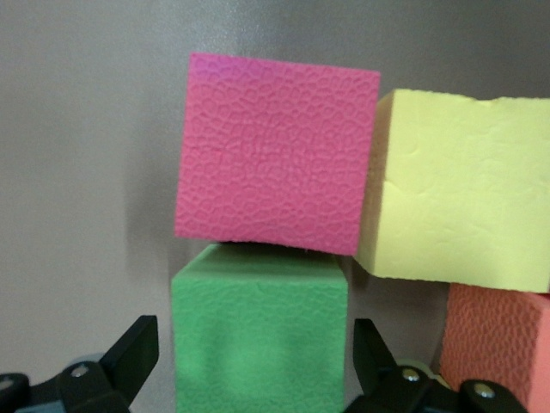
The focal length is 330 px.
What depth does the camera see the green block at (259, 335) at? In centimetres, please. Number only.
10.5
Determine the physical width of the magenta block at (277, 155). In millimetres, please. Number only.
60
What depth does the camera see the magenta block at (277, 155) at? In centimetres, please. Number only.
10.7
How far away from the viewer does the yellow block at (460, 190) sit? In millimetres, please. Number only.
107
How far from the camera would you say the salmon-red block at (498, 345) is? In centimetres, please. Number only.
12.9
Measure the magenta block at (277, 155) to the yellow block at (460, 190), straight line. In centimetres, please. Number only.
6.0
